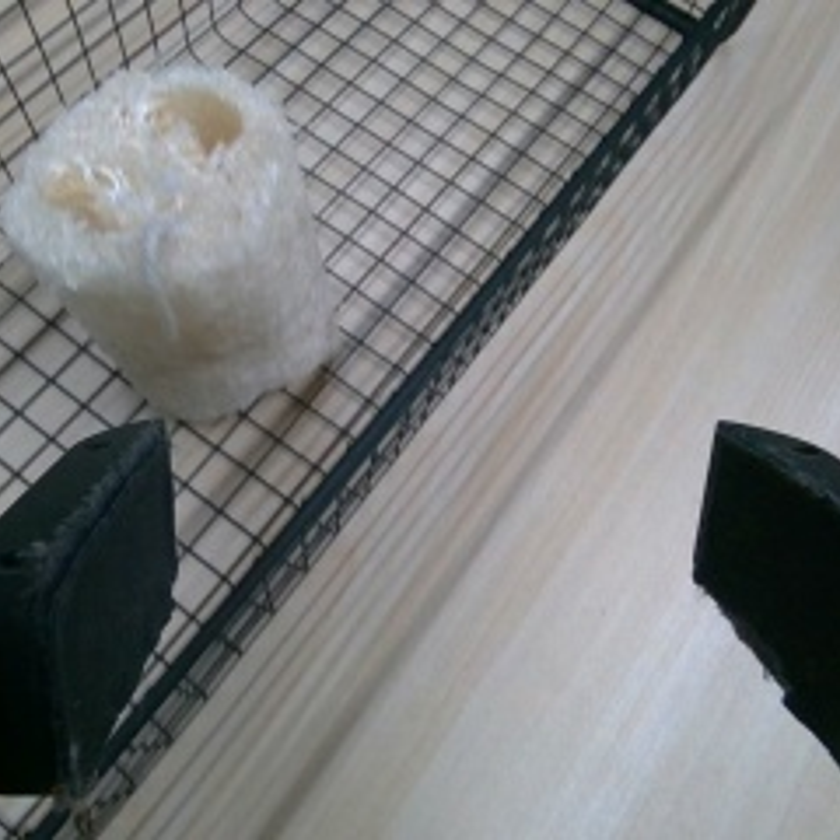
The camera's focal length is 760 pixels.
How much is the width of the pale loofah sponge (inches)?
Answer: 2.2
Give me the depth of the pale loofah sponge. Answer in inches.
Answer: 5.6
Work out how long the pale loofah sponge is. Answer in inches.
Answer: 3.3
